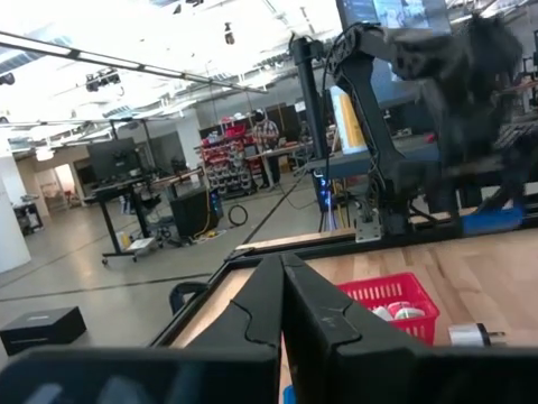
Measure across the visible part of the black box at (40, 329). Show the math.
Real size ≈ 61.2 cm
Edges: (1, 338), (83, 321)
Size in pixels = √((83 − 1)² + (338 − 321)²) = 84 px
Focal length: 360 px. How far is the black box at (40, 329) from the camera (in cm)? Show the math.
Distance = focal length × real size / size in pixels = 360 × 61.2 / 84 = 262.3 cm
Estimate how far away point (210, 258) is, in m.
3.638
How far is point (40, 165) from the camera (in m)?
5.532
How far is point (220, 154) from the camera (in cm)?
543.7
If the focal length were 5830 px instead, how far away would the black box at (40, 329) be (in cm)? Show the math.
Distance = focal length × real size / size in pixels = 5830 × 61.2 / 84 = 4247.6 cm
